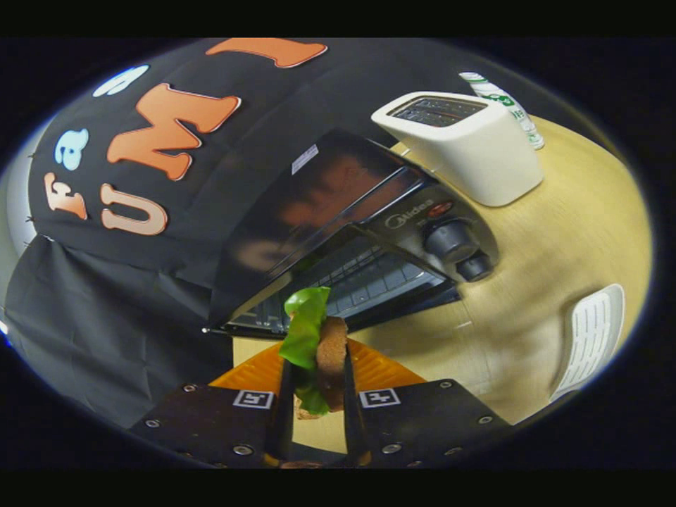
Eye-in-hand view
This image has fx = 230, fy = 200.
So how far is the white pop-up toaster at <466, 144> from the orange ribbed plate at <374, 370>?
0.213 metres
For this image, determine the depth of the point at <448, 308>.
0.241 metres
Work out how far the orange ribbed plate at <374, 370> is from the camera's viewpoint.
0.099 metres
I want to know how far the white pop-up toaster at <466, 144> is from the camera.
0.162 metres
